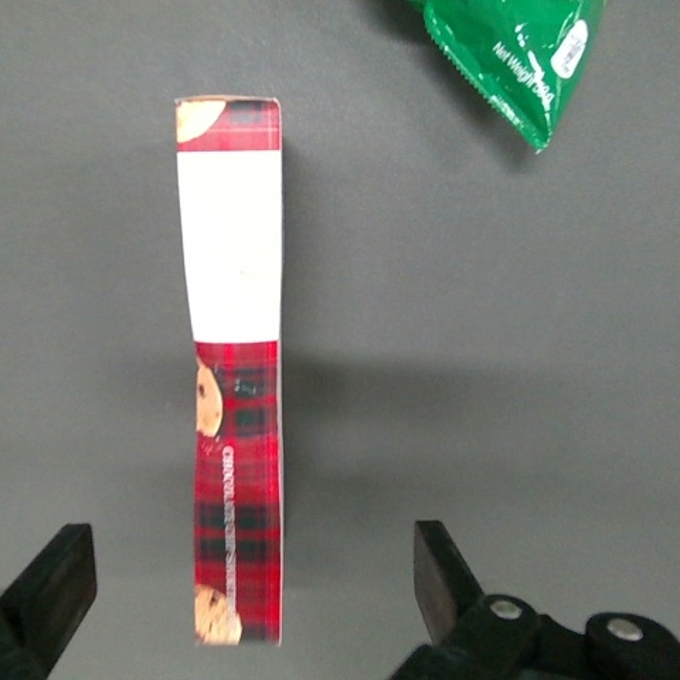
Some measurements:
Q1. Relative to my gripper, is the red cookie box located at (234, 371) on the left or the right?
A1. left

Q2. How far ahead of the fingertips is the red cookie box located at (234, 371), measured along the gripper's pointing direction in centimetres? Roughly is fine.
A2. 8

